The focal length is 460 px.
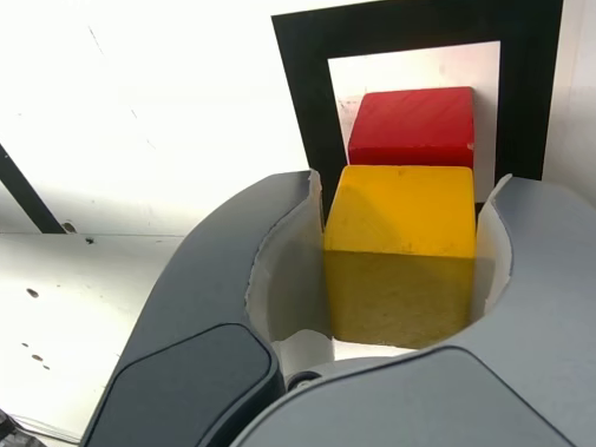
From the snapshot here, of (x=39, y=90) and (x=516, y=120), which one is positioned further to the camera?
(x=39, y=90)

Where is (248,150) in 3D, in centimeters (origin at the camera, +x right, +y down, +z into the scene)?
(-2.2, -3.3, 21.2)

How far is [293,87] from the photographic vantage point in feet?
0.606

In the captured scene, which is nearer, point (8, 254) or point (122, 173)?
point (122, 173)

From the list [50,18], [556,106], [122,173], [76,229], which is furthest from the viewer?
[76,229]

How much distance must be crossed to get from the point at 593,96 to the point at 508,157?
0.036 meters

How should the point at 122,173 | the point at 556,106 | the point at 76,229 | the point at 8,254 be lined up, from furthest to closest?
the point at 8,254, the point at 76,229, the point at 122,173, the point at 556,106

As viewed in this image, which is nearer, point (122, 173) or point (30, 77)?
point (30, 77)

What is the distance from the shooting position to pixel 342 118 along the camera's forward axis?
0.187 m

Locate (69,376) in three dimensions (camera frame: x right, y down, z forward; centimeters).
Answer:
(-22.0, 14.8, 45.4)

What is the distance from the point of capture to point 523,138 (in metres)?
0.172

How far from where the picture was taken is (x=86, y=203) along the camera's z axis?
0.268 metres

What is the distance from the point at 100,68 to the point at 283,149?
0.087 m

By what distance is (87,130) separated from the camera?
0.230 metres

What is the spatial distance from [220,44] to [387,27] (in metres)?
0.066

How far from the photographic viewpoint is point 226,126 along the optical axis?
0.676 feet

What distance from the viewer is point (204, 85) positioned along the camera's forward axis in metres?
0.195

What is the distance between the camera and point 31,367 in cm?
46.2

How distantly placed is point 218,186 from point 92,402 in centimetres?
36.8

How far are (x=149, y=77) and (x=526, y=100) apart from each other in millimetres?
153

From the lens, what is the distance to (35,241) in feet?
1.011

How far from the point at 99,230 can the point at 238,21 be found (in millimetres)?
166

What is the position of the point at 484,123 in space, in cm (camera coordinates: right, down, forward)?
(7.2, -3.8, 17.2)
